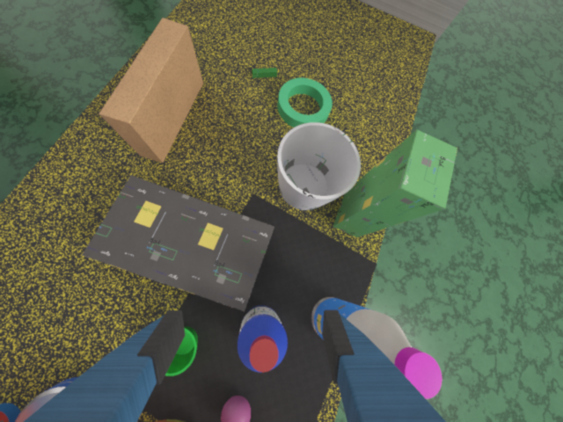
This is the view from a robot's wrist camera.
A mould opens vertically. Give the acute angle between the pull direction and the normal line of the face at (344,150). 84°
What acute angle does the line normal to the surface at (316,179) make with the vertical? 0°
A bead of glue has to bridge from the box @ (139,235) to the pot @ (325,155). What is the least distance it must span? 55 mm
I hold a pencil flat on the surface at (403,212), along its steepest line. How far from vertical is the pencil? 0°
